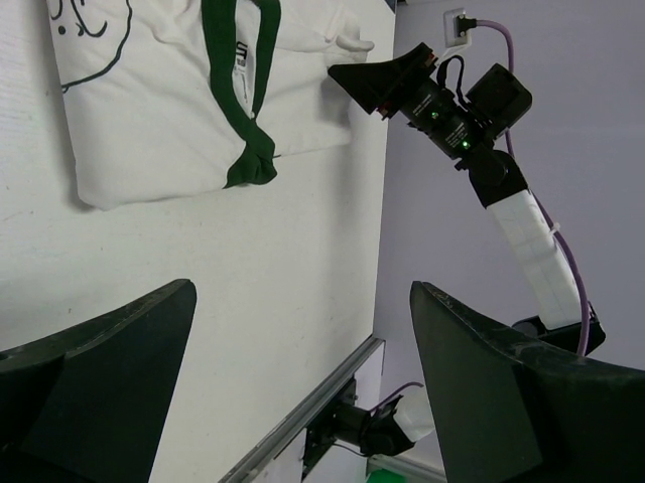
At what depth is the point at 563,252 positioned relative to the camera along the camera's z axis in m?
0.493

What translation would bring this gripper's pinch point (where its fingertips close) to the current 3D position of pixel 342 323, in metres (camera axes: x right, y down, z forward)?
(0.054, 0.124, 0.563)

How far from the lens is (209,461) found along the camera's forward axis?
0.417m

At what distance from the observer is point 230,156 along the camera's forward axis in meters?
0.336

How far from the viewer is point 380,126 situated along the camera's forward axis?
767mm

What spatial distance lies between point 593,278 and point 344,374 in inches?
20.07

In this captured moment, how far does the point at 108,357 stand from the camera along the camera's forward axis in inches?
3.57

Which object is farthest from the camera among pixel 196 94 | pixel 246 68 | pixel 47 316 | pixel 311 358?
pixel 311 358

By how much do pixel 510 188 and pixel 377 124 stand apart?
13.09 inches

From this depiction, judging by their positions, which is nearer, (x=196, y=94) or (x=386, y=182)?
(x=196, y=94)

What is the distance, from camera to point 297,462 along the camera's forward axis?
0.608m

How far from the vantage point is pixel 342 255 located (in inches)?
26.40

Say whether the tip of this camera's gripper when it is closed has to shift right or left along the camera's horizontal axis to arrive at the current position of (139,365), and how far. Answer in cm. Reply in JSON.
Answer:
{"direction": "left", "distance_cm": 4.2}

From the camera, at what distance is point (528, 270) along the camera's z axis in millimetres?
498

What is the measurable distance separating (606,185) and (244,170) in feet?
2.290

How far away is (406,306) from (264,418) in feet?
1.662

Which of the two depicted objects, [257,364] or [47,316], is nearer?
[47,316]

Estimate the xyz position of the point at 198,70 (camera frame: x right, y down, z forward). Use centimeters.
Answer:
(-8.5, -12.7, 28.6)

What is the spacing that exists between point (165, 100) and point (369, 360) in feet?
2.394

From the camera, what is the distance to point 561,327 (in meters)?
0.490

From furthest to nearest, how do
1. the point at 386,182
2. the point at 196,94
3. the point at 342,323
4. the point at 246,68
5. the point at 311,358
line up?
the point at 386,182 > the point at 342,323 > the point at 311,358 > the point at 246,68 > the point at 196,94

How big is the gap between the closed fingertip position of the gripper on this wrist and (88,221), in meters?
0.190

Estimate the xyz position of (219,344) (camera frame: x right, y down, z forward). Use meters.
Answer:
(-0.099, 0.102, 0.407)

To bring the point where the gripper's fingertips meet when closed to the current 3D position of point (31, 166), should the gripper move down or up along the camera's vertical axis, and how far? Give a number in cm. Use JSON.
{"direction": "up", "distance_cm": 6.3}

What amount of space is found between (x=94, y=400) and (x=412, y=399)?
618mm

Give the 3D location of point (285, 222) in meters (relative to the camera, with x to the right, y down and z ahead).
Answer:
(-0.036, -0.028, 0.494)

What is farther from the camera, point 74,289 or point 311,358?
point 311,358
